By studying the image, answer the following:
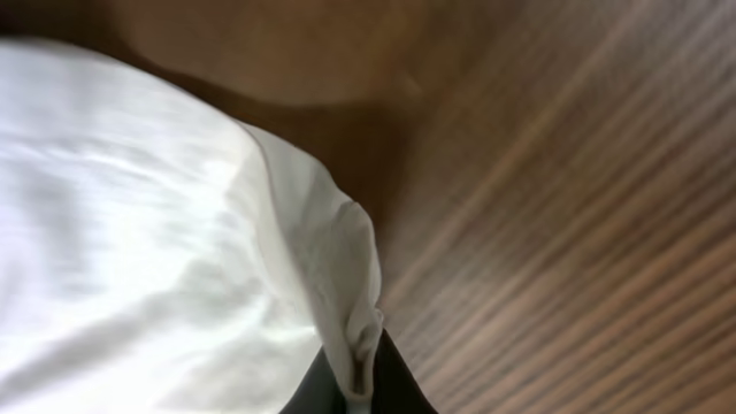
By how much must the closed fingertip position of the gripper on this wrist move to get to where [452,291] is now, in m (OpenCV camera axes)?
(0.026, -0.010, 0.013)

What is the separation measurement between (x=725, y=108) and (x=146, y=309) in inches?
6.43

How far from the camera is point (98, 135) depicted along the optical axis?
0.09m

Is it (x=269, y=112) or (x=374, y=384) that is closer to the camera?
(x=374, y=384)

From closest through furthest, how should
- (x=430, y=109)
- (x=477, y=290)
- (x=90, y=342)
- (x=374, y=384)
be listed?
(x=374, y=384), (x=430, y=109), (x=477, y=290), (x=90, y=342)

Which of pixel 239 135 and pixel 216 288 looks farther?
pixel 216 288

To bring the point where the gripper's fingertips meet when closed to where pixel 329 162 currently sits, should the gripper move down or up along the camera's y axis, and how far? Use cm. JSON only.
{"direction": "up", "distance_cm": 4.6}

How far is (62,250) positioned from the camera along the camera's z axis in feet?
0.37

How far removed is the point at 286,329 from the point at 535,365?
79mm

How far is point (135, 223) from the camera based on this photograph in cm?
10.5

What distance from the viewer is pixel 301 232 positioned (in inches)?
3.94

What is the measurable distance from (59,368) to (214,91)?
0.420 feet

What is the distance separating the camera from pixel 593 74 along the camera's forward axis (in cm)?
7.9

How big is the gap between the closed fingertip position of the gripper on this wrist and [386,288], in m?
0.02

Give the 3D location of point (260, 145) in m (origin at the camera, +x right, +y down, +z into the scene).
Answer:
(-0.025, -0.015, 0.091)

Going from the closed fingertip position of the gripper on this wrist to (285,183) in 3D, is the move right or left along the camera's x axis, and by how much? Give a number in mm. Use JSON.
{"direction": "left", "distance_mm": 20}

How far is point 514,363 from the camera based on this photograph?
0.387 feet

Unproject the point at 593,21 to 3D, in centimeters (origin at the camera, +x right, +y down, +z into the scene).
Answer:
(4.6, -3.7, 7.5)

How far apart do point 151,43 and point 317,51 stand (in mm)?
39

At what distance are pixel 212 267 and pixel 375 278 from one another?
4.8 cm

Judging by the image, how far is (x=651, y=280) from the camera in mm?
100

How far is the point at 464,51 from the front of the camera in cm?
8.0

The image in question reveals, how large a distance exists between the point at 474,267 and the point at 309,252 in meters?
0.05

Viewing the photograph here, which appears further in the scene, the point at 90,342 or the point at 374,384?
the point at 90,342

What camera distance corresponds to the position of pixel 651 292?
0.10 m

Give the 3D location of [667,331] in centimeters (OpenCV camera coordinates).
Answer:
(8.8, 3.7, 10.7)

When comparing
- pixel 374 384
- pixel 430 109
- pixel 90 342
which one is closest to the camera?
pixel 374 384
